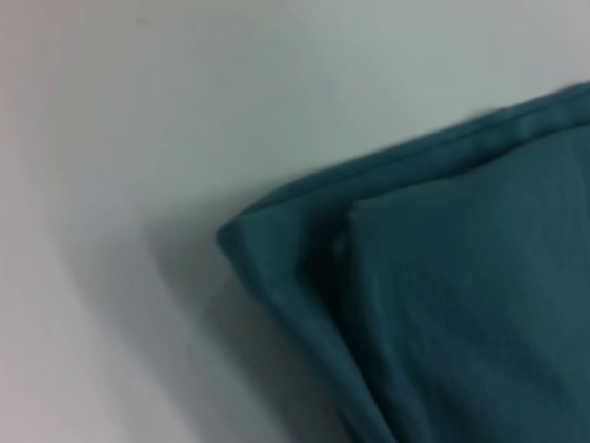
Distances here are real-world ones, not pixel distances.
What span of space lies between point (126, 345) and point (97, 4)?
10.6cm

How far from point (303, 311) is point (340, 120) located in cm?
7.7

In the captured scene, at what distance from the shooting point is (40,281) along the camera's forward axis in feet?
0.54

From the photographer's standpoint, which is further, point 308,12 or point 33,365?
point 308,12

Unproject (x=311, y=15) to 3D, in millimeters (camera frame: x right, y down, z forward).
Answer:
(6, -79, 246)

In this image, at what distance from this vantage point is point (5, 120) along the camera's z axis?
17.3 centimetres

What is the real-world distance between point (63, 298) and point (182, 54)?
0.09 meters

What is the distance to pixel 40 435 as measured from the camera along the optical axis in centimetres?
15.3

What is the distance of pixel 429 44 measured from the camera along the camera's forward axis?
0.911ft

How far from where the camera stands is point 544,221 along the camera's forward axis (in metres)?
0.26

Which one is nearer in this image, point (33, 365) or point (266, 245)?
point (33, 365)

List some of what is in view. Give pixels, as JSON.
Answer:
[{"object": "shirt", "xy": [456, 313]}]

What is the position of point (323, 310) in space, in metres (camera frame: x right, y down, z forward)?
(0.009, 0.028, 0.201)

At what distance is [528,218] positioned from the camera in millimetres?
251

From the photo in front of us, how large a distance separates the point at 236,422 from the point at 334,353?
37 mm

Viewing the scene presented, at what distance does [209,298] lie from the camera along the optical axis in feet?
0.61

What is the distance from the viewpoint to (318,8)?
0.25 m

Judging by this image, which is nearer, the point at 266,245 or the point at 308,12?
the point at 266,245
